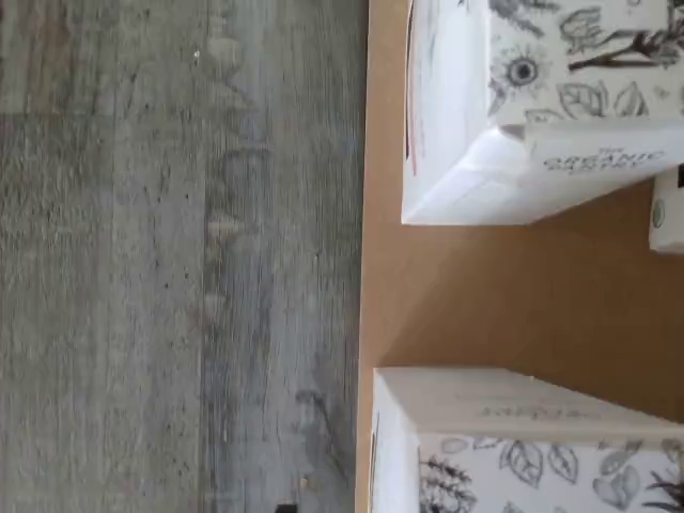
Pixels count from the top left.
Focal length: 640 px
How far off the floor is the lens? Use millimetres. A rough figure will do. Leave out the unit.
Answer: 395
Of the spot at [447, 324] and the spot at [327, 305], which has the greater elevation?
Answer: spot at [447, 324]
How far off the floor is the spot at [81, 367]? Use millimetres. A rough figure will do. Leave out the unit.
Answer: 0
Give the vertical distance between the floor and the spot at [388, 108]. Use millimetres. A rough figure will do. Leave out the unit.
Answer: 71
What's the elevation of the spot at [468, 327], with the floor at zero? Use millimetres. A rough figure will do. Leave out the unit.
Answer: 73
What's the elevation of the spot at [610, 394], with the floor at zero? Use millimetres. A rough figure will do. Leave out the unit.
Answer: 76
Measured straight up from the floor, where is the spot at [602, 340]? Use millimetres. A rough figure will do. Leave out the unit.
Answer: 76
